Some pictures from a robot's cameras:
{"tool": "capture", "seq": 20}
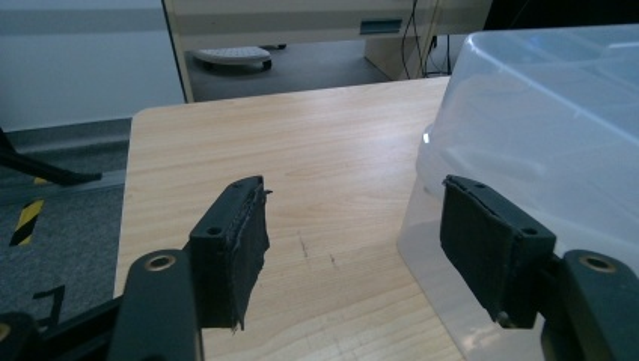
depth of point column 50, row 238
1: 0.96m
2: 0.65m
1: 0.96m
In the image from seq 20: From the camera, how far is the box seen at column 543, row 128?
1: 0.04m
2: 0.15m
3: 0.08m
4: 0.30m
2: 0.15m
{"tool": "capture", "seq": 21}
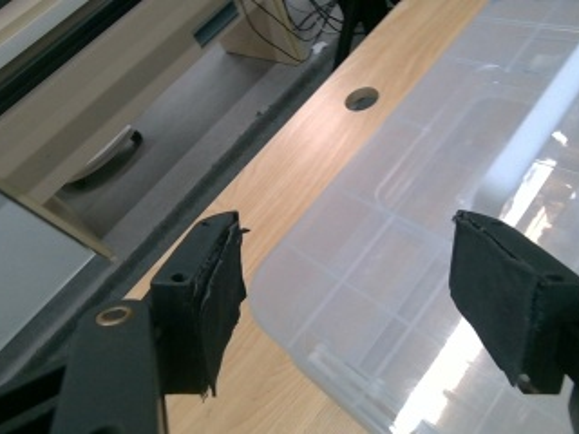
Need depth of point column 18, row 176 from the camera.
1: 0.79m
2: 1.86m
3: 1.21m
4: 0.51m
3: 1.21m
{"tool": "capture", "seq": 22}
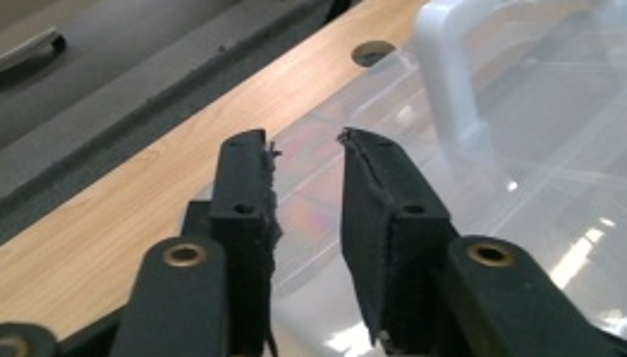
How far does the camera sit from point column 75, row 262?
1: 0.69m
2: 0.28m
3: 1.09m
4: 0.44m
4: 0.44m
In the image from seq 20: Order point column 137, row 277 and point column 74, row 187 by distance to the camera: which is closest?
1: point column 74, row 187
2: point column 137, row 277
2: point column 137, row 277
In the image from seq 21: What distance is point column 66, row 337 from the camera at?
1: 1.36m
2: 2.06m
1: 1.36m
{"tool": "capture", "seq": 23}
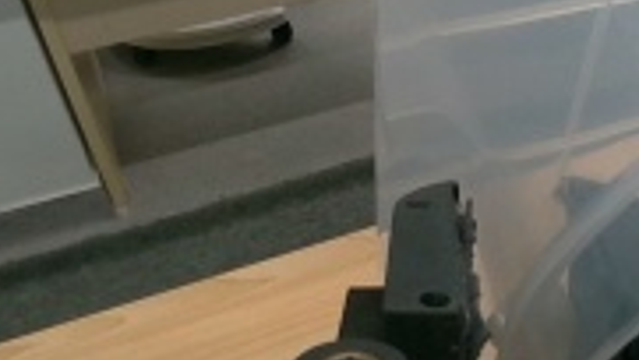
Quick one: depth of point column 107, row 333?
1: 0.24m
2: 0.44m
2: 0.44m
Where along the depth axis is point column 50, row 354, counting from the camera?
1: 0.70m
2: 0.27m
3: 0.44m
3: 0.44m
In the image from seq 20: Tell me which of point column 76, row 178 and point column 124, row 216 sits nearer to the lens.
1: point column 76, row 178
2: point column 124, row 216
2: point column 124, row 216
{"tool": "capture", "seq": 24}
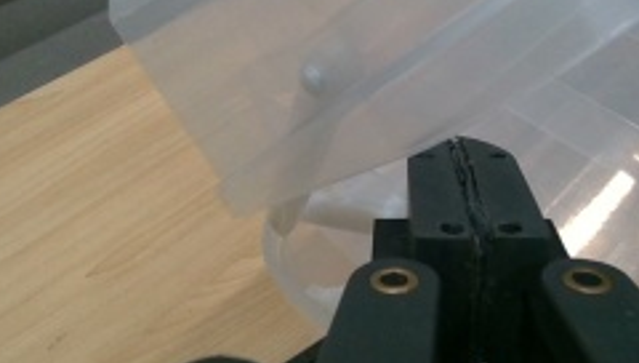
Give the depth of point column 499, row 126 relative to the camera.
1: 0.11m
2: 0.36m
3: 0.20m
2: 0.36m
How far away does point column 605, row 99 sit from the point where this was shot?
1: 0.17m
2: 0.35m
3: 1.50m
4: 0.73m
2: 0.35m
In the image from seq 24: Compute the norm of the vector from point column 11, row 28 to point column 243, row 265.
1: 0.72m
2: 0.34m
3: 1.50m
3: 1.50m
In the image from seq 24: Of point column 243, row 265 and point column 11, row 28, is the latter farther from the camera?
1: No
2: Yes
2: Yes
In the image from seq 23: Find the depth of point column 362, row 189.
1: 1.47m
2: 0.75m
1: 1.47m
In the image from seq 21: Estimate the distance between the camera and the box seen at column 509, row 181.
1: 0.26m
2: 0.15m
2: 0.15m
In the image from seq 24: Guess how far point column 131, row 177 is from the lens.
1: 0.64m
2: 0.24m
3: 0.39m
3: 0.39m
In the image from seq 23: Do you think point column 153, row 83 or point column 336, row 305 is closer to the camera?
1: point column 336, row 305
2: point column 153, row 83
1: point column 336, row 305
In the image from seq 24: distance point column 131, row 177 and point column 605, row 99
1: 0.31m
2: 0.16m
1: 0.31m
